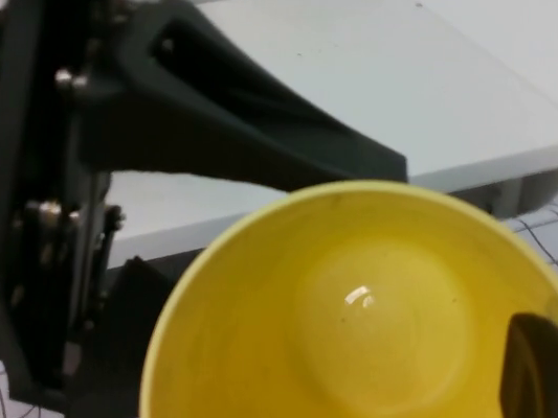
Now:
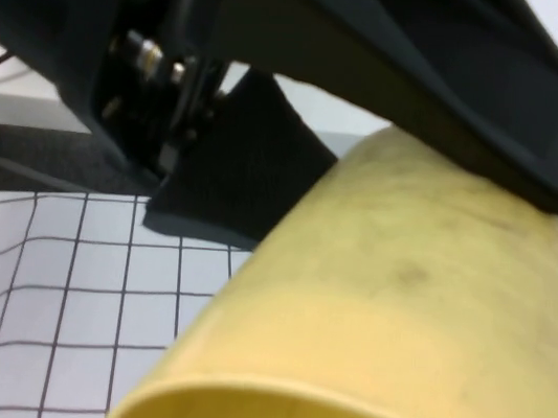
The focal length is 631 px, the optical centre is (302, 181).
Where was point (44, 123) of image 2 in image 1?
hidden
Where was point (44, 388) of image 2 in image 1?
out of view
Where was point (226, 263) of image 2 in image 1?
hidden
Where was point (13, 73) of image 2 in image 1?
out of view
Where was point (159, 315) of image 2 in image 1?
out of view
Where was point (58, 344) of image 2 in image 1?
out of view
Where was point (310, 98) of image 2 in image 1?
hidden
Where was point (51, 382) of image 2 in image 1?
out of view
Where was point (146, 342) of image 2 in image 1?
out of view
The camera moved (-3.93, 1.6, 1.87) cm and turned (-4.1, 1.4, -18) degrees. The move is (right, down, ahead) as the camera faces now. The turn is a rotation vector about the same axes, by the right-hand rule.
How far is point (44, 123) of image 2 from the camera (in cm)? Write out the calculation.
Same point in image 1: hidden, so can't triangulate
Depth ~ 50.1 cm
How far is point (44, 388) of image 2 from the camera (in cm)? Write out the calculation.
Same point in image 1: out of view, so can't triangulate
Depth ~ 35.9 cm
